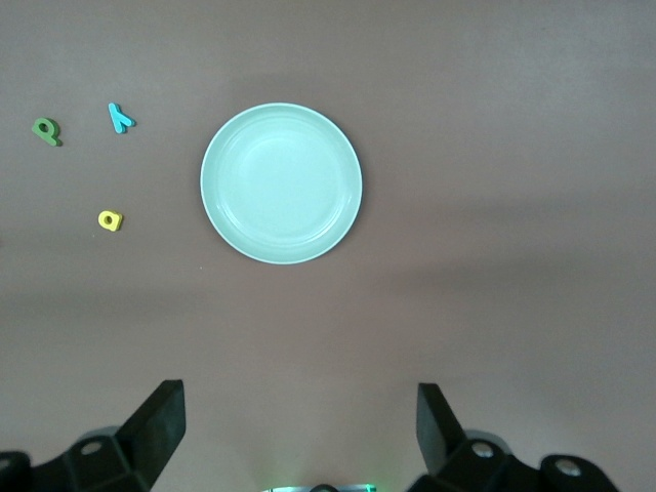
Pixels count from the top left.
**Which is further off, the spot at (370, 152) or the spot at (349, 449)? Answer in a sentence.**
The spot at (349, 449) lies farther out.

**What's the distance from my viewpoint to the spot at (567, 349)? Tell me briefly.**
Depth: 58.9 centimeters.

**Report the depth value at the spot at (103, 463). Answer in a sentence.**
It's roughly 10.0 centimeters from the lens.

